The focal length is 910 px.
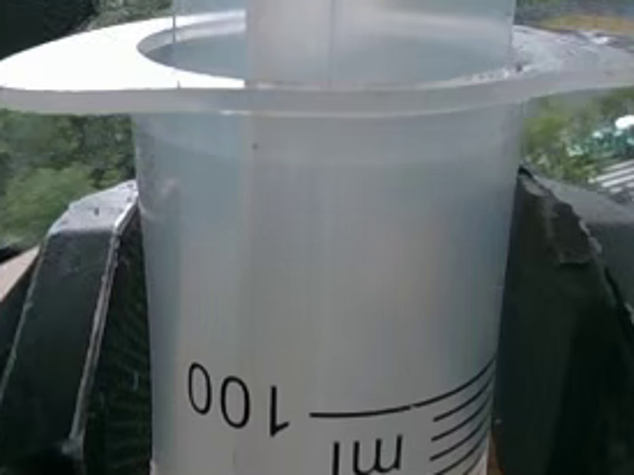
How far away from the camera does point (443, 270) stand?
7.9 centimetres

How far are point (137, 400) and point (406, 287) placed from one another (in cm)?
2.6

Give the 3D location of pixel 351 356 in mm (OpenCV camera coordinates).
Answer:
(3, 10, 79)

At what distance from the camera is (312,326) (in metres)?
0.078

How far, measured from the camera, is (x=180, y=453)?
0.279 ft

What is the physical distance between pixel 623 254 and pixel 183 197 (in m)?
0.036

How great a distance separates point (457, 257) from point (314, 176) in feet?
0.049

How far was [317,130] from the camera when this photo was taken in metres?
0.072

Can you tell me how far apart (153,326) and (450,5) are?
0.039 m

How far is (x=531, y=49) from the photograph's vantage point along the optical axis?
8.3cm

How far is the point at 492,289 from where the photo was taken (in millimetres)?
84

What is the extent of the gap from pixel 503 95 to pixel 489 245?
0.046ft

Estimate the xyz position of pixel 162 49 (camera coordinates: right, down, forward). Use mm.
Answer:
(-14, -17, 80)

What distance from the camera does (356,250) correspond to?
76mm

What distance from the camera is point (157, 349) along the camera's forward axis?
0.085 m

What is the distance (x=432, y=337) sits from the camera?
0.081 m

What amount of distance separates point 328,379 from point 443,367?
1.1 centimetres

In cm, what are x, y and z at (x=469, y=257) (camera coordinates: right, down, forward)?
(1.3, 0.2, 8.1)
